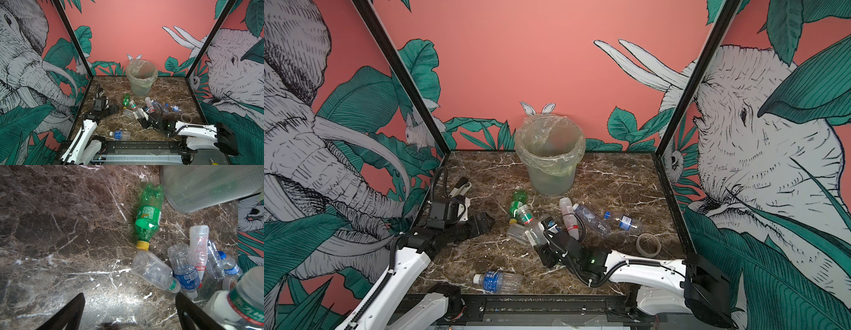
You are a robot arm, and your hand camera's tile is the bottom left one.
**With depth held fixed, what translation aligns the gripper with the green bottle located at x=150, y=213? Report lengths in inches.**
Roughly 2.0 inches right and 2.0 inches up.

**How far forward must the end effector still travel before its fingertips draw level with the green bottle located at x=150, y=213? Report lengths in inches.**
Roughly 6.2 inches ahead of the tips.

